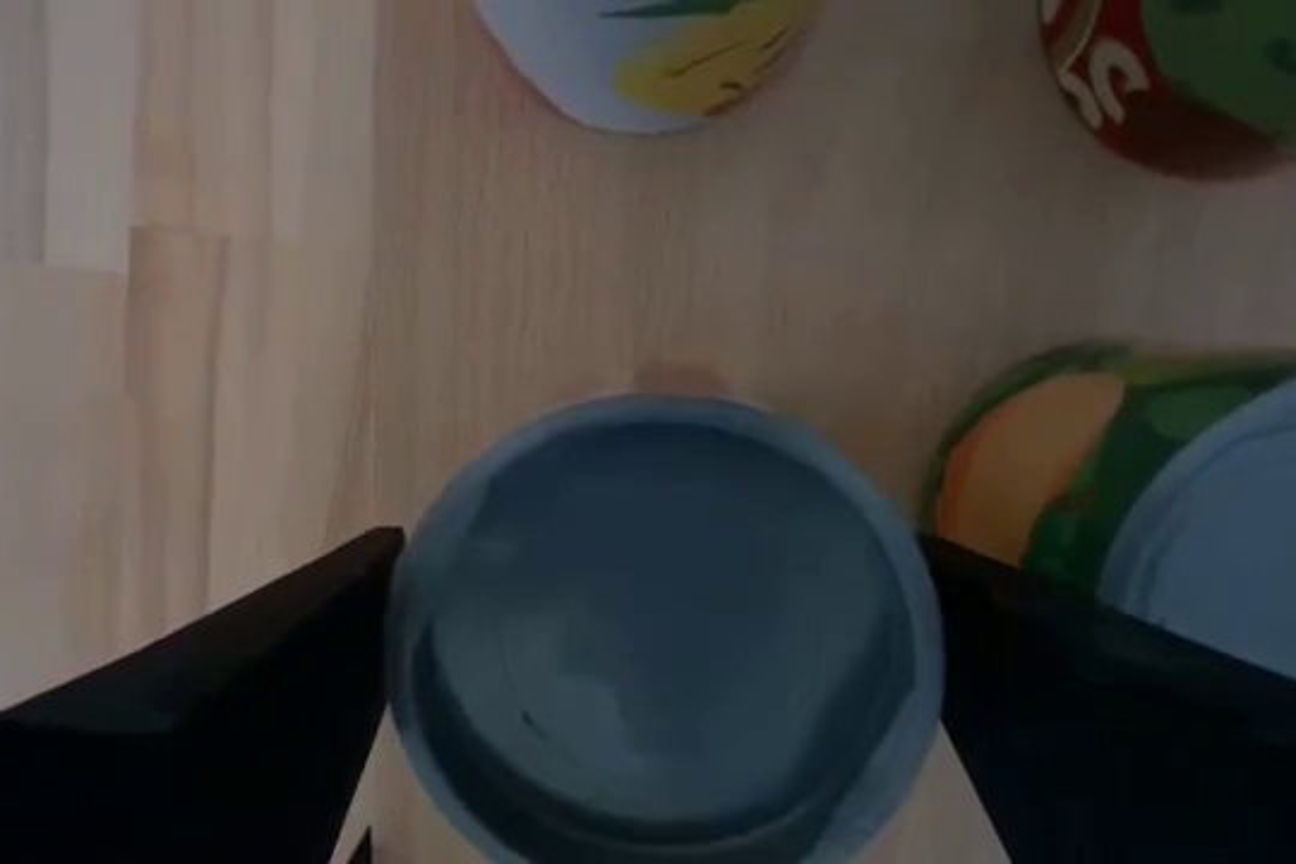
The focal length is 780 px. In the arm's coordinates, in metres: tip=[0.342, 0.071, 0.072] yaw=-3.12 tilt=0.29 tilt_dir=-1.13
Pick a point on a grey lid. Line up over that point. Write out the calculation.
Grey lid: pixel (666, 637)
Spot straight below the gripper: (672, 574)
Error right in the image ~ 0.000 m
Error up in the image ~ -0.006 m
Image right, in the arm's axes = (cos(yaw), sin(yaw)) = (cos(-3.12), sin(-3.12)) = (-1.000, -0.022)
Image up, in the arm's axes = (-sin(yaw), cos(yaw)) = (0.022, -1.000)
Move = error right * image right + error up * image up = 0.000 * (-1.000, -0.022) + (-0.006) * (0.022, -1.000) = (0.000, 0.006) m
New position = tip + move = (0.342, 0.071) + (0.000, 0.006) = (0.342, 0.077) m
Distance to move = sqrt(0.000**2 + 0.006**2) = 0.006 m
Lined up before the move (within 0.02 m)? 0.006 < 0.02, so yes
